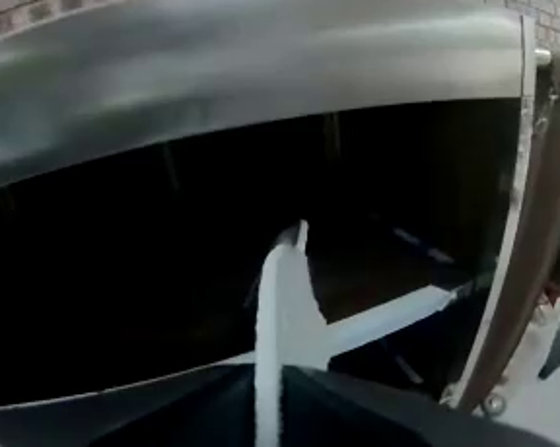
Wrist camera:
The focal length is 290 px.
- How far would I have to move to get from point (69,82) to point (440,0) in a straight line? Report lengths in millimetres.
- 242 mm
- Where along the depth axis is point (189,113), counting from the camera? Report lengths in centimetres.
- 14.6 cm from the camera.
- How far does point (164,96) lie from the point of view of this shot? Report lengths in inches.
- 5.5 in, roughly.
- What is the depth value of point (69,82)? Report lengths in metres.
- Its depth is about 0.121 m.
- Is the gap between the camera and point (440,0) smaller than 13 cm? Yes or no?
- no
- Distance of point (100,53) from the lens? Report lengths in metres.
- It's 0.121 m away.
